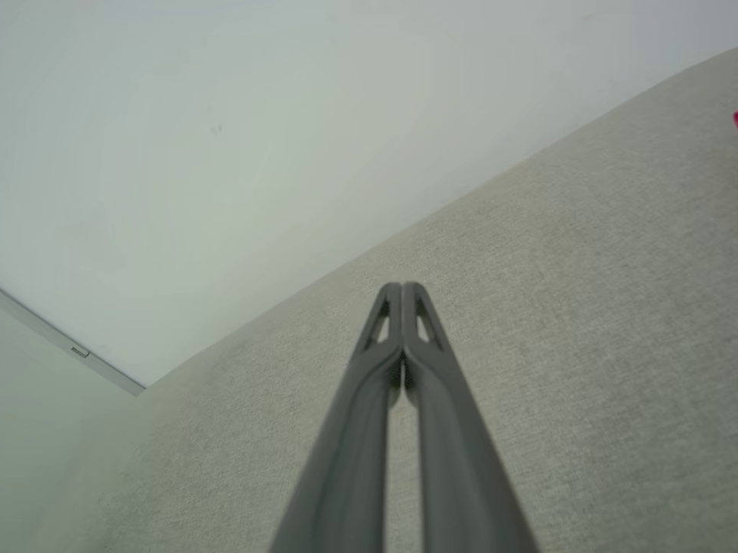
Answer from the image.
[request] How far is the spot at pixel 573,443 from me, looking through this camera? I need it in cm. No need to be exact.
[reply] Somewhere near 17 centimetres.
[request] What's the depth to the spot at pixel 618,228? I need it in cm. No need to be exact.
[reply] Somewhere near 24 centimetres.
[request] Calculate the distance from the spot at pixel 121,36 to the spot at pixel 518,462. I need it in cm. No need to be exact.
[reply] The distance is about 74 centimetres.
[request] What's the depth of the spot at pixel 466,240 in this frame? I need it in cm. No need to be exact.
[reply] Roughly 36 centimetres.
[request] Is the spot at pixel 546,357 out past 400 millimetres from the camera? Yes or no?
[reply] No
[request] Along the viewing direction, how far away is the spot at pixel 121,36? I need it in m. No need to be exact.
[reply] 0.57 metres, roughly.
